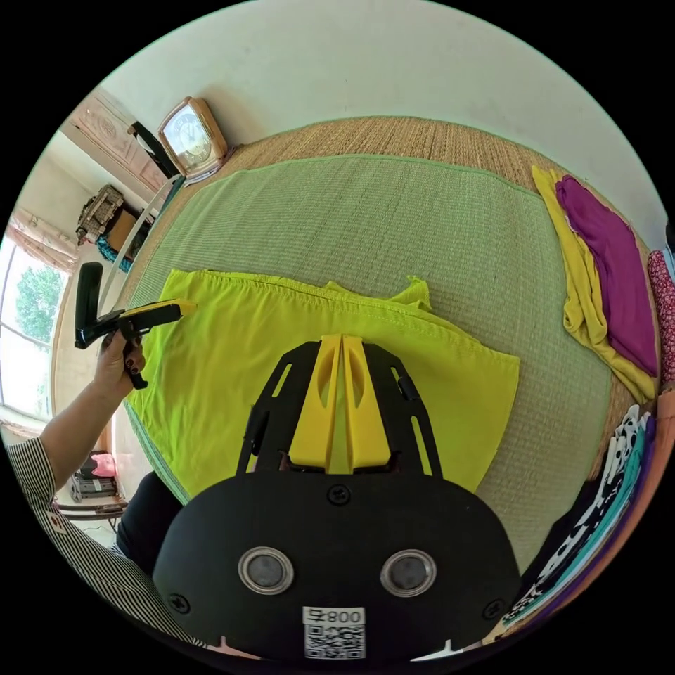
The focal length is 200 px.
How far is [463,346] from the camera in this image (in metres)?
0.173

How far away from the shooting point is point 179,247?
45.5 cm

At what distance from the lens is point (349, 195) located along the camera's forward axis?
29.8 centimetres

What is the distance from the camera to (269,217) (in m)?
0.341

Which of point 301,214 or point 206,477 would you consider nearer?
point 206,477

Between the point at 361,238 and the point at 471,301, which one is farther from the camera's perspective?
the point at 361,238

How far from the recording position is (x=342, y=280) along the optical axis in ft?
0.848

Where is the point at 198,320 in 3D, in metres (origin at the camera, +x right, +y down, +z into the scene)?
(-0.266, -0.043, 0.313)

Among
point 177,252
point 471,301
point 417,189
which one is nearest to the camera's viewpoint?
point 471,301

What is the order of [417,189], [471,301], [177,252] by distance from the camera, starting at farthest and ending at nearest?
[177,252]
[417,189]
[471,301]

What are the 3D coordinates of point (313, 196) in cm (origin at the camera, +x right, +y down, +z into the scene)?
(-5.2, -28.9, 32.2)

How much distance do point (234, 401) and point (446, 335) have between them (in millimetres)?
284

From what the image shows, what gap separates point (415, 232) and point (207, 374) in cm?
39.1

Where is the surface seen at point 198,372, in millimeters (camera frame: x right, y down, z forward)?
(-243, 50, 285)

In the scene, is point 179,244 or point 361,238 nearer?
point 361,238

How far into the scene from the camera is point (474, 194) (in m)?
0.232

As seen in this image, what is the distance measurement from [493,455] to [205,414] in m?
0.401

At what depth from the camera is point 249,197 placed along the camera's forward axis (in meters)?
0.393

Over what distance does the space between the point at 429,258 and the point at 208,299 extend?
38.3 cm

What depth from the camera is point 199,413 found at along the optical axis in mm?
270

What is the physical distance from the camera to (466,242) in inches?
8.71

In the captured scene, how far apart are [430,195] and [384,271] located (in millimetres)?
181

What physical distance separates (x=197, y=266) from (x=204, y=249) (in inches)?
2.01
